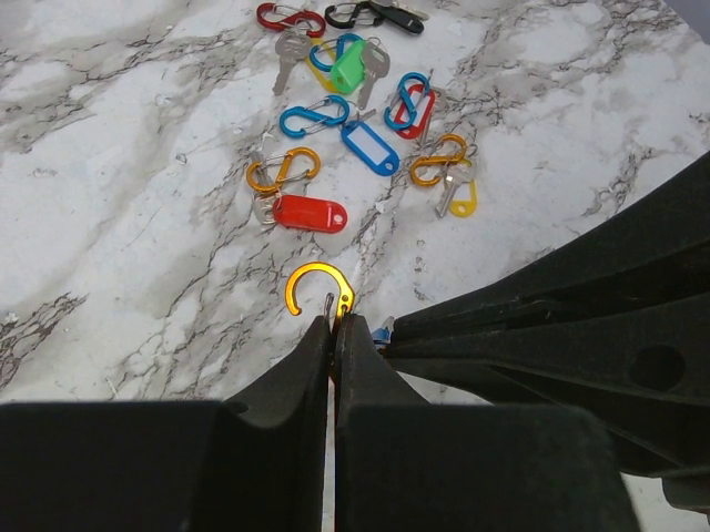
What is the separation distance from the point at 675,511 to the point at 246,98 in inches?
15.52

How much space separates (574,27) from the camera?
0.384 metres

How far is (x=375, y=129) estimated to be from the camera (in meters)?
0.313

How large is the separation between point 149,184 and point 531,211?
0.264 meters

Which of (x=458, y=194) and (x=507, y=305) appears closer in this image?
(x=507, y=305)

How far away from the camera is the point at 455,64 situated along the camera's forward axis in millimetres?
344

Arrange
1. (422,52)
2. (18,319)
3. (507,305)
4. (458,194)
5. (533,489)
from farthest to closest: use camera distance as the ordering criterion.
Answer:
(422,52), (458,194), (18,319), (507,305), (533,489)

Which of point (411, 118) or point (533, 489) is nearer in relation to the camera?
point (533, 489)

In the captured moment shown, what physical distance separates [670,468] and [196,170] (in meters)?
0.275

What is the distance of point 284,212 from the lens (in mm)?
278

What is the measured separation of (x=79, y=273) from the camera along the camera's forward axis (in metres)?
0.248

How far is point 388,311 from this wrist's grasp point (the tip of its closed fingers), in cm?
13.2

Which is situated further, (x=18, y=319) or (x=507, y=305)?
(x=18, y=319)

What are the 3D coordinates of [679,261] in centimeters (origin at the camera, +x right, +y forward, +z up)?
(5.8, 7.9, 0.2)

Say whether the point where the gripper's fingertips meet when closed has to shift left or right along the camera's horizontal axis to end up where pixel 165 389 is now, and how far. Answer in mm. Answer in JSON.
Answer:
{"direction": "left", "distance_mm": 100}

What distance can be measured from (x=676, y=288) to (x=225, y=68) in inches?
12.07

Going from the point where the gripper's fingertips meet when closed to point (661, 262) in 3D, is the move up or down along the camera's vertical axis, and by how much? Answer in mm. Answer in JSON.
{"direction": "up", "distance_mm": 20}

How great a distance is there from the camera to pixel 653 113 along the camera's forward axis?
37.4cm

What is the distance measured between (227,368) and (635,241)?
0.718 ft

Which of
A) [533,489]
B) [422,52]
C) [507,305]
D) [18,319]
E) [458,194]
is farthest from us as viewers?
[422,52]

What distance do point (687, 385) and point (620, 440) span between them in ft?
0.197

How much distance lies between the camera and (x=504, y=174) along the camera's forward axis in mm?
325

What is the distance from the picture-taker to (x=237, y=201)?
0.913 ft

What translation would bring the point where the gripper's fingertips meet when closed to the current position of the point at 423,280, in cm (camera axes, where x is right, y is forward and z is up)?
(5.0, 14.0, 1.3)

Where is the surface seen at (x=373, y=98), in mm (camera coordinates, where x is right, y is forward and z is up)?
(11, 320, 128)

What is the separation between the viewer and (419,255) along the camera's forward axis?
0.293 meters

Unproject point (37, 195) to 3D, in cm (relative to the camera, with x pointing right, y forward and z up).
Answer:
(-19.1, 25.5, 4.5)
